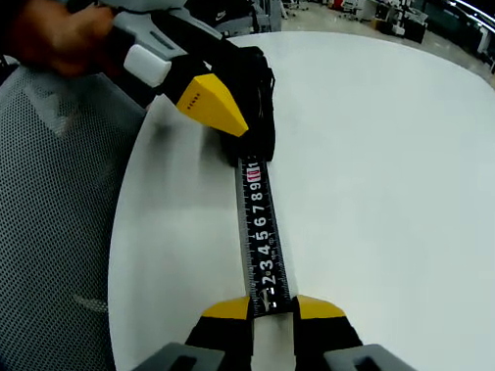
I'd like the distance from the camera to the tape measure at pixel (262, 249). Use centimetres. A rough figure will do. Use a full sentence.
From the viewpoint of this photo, the tape measure at pixel (262, 249) is 13 cm away.
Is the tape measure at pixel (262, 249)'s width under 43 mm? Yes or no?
yes
